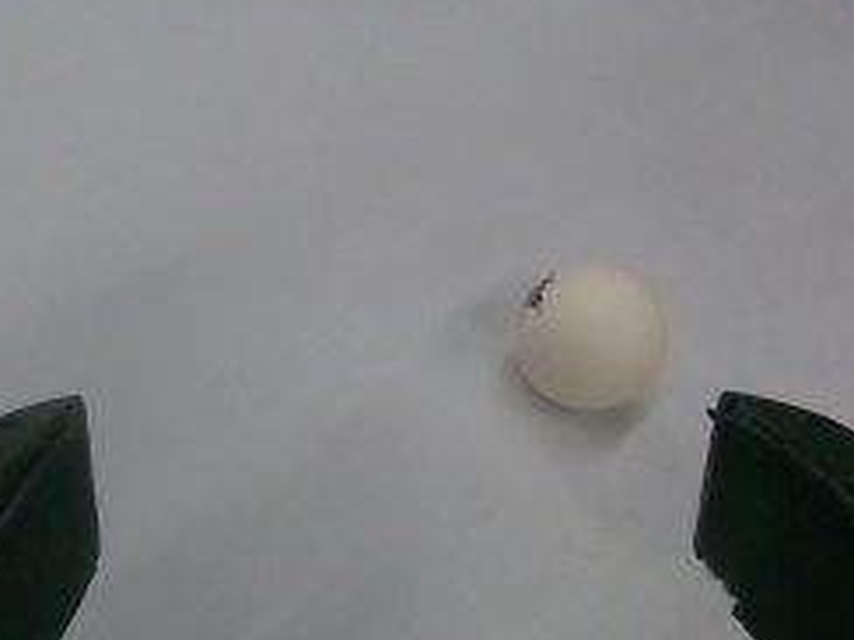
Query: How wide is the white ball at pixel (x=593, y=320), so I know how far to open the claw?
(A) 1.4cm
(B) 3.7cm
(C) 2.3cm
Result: B
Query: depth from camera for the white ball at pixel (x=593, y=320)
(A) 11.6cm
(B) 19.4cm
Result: B
